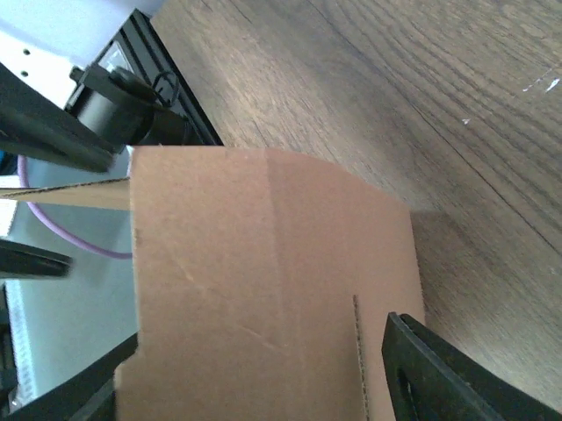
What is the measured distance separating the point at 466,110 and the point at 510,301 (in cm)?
15.9

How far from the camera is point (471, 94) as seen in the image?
293 millimetres

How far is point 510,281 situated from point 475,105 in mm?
147

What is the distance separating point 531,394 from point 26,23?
2.545 ft

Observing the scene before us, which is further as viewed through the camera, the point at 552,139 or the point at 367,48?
the point at 367,48

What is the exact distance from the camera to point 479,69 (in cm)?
29.3

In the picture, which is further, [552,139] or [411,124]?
[411,124]

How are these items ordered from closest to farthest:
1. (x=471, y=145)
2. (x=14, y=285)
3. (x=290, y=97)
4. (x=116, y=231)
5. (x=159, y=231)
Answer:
(x=159, y=231) < (x=471, y=145) < (x=290, y=97) < (x=116, y=231) < (x=14, y=285)

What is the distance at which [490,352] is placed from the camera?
252mm

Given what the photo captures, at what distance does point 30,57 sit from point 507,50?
0.413 metres

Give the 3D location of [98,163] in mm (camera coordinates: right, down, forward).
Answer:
(-61, -16, 114)

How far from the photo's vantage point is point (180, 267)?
70 millimetres

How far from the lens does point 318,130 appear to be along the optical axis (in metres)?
0.362

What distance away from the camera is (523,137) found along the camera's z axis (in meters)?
0.267

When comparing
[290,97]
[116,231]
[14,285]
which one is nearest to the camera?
[290,97]

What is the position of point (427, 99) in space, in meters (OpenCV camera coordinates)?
(0.135, -0.101, 0.310)

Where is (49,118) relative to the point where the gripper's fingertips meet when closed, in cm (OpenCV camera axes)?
(-6.9, -6.2, 0.5)

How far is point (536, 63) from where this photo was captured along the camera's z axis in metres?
0.273

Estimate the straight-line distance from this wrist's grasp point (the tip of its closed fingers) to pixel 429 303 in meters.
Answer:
0.224

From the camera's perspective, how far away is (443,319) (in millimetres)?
271

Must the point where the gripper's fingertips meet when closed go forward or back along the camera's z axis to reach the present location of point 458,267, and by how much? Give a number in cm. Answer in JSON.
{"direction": "forward", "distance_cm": 17.7}

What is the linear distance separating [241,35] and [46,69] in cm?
23.6

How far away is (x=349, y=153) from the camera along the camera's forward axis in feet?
1.111

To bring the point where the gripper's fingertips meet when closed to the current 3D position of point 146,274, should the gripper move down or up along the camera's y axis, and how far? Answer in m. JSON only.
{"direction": "up", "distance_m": 0.022}

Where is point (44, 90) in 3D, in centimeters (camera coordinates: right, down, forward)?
(-21.6, -11.0, 31.2)

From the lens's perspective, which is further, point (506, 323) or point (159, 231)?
point (506, 323)

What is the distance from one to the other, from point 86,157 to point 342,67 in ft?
1.025
